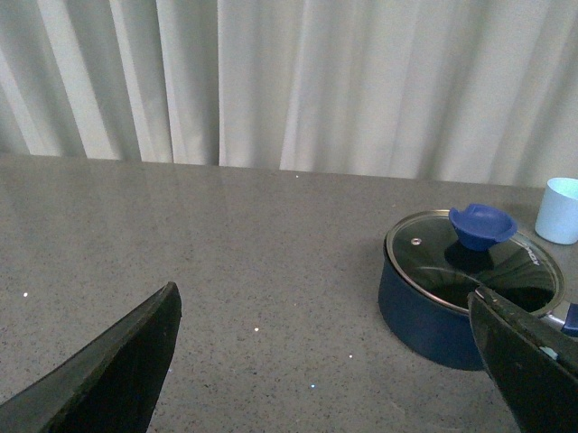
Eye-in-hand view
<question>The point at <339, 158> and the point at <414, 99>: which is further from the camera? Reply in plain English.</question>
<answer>The point at <339, 158> sits farther back.</answer>
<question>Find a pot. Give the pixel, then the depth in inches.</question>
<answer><433, 315>, 12.9in</answer>
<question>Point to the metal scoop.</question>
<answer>I can't find the metal scoop in this picture.</answer>
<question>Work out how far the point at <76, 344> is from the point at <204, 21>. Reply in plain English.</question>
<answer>Roughly 21.6in in a straight line.</answer>
